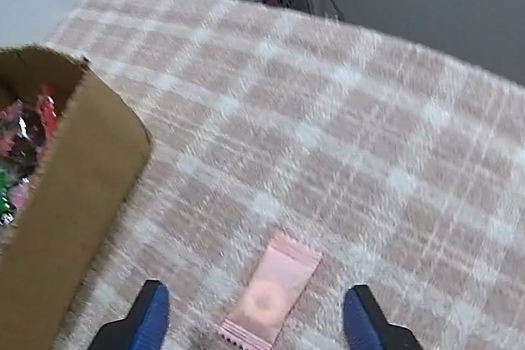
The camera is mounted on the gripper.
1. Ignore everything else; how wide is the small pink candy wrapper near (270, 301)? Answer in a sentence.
The estimated width of the small pink candy wrapper near (270, 301) is 2.1 cm.
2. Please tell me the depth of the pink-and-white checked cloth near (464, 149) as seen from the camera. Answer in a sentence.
The z-distance from the camera to the pink-and-white checked cloth near (464, 149) is 14.9 cm.
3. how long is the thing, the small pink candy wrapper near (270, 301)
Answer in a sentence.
Along its longest axis, the small pink candy wrapper near (270, 301) measures 4.9 cm.
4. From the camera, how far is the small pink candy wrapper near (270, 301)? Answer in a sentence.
From the lens, the small pink candy wrapper near (270, 301) is about 14.7 cm away.
